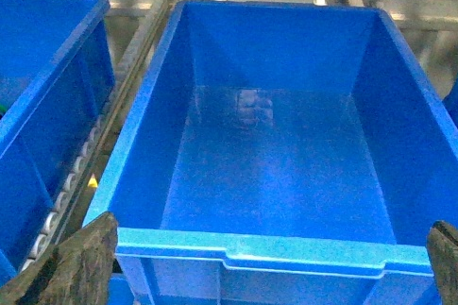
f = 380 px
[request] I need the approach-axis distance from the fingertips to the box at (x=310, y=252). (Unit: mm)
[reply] 131 millimetres
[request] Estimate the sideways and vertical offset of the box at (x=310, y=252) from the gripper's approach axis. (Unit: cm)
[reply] Right by 5.0 centimetres, then down by 14.7 centimetres
